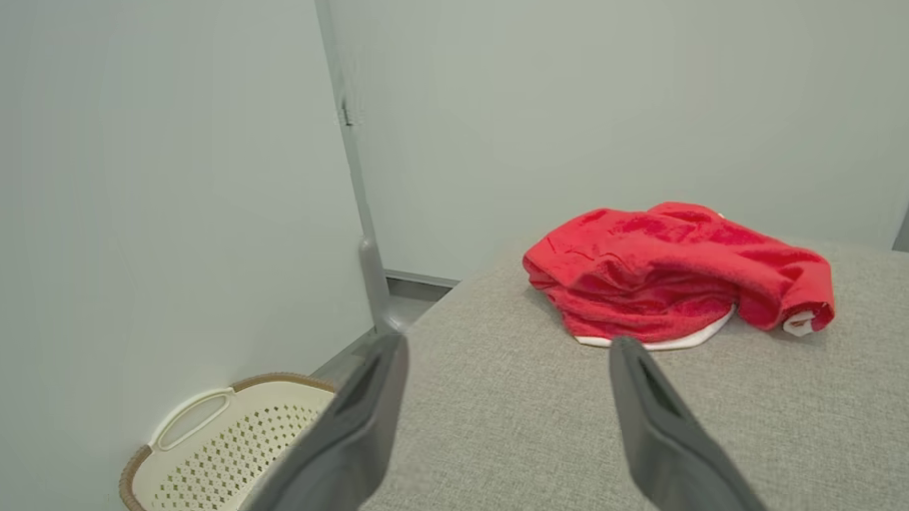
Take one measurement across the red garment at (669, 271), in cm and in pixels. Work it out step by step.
True size ≈ 21.2 cm
Opposite edges: (531, 281), (825, 260)
Apparent size = √((825 − 531)² + (281 − 260)²) = 295 px
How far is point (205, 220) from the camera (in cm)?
58.2
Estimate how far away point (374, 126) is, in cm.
96.5
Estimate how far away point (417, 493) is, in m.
0.252
